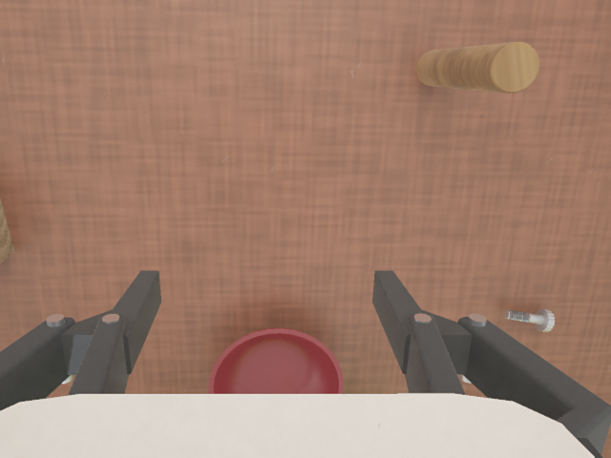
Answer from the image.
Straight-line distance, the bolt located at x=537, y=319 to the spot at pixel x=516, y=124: 12.4cm.
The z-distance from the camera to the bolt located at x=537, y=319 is 32.6cm.
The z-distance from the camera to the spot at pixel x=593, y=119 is 30.0cm.
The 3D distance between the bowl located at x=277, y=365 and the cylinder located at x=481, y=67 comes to 21.4cm.
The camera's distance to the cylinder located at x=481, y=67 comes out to 20.3cm.
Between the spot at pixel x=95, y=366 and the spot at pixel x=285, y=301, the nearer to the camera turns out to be the spot at pixel x=95, y=366.
